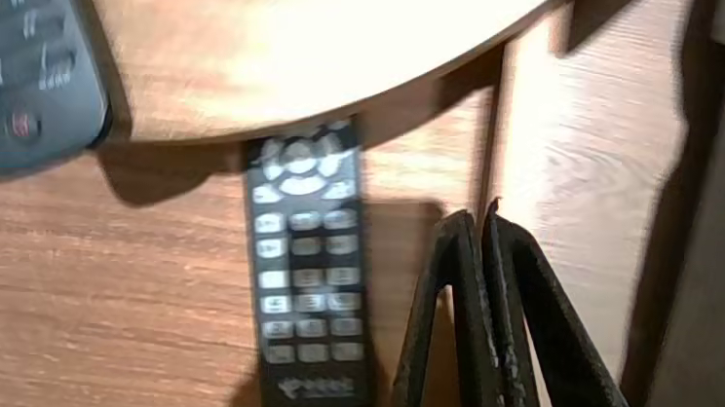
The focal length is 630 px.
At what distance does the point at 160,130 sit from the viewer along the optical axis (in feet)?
0.617

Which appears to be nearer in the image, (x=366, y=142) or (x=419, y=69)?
(x=419, y=69)

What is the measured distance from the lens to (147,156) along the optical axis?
0.936ft

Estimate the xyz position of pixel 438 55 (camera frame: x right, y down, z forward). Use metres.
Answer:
(0.022, -0.041, 0.178)

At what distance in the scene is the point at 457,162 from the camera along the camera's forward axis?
0.903ft

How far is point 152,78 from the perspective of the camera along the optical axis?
0.611 feet

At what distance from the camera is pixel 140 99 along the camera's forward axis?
0.187 metres

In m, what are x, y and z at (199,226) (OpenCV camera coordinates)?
(-0.073, 0.011, 0.288)

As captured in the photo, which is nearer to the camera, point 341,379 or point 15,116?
point 15,116

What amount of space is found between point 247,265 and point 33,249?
3.84 inches

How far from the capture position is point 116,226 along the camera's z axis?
0.955ft

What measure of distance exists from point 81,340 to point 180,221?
0.246 feet

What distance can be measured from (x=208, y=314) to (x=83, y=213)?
0.071 m

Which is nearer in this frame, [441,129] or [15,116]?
[15,116]

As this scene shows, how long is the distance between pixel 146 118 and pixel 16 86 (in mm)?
33

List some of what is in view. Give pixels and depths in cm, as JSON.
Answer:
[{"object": "smaller remote", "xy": [306, 277], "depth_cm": 27.9}]

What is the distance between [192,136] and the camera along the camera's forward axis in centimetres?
18.9

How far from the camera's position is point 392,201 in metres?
0.278
